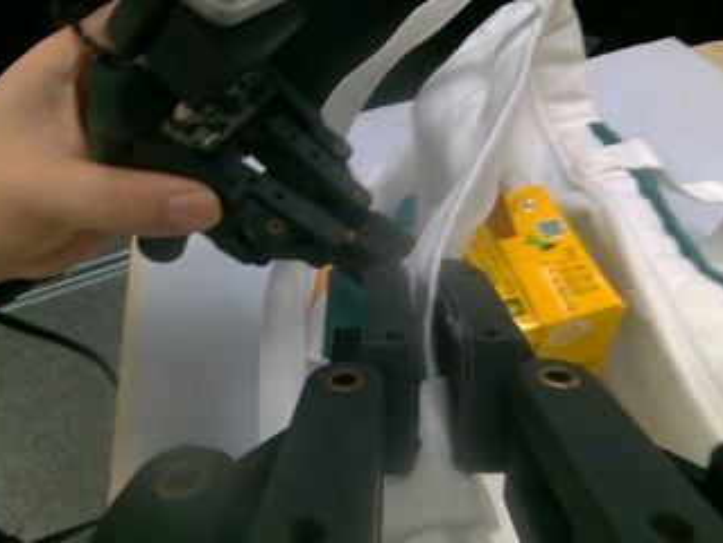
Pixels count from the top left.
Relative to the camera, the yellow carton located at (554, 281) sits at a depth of 160 millimetres.
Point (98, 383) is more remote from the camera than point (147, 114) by 965 millimetres.
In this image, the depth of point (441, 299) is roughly 92 millimetres.
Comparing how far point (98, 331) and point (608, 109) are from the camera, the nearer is point (608, 109).
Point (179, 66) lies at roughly 140 millimetres from the camera.
